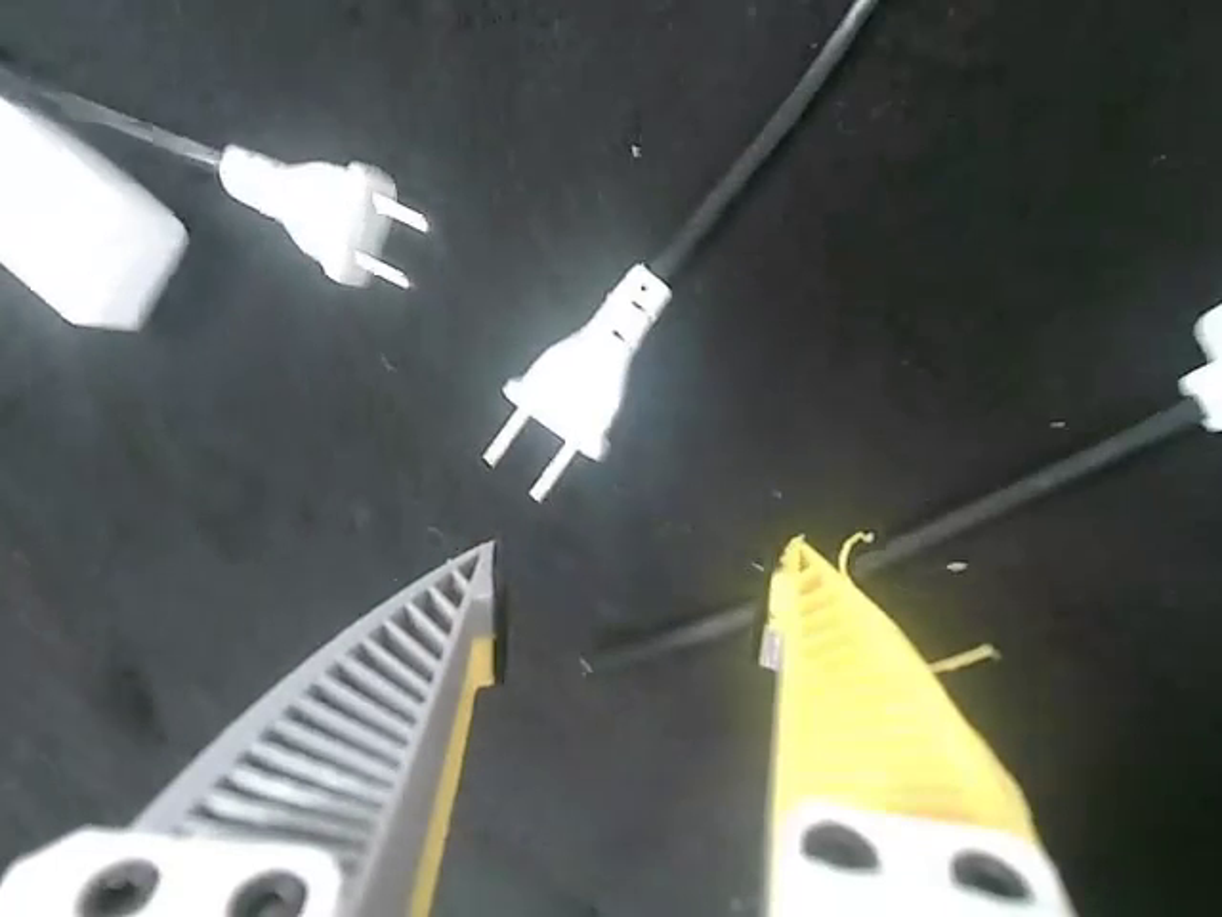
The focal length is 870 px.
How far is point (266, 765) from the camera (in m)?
0.09
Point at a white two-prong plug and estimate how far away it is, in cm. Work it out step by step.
Position in the image: (569, 390)
Edges: (552, 347), (616, 416)
Span in pixels = √((616 - 552)² + (416 - 347)²) = 94 px
Real span ≈ 2.1 cm
Depth = focal length × real span / span in pixels = 870 × 2.1 / 94 = 19.4 cm
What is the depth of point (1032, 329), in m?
0.17
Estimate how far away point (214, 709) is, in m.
0.22
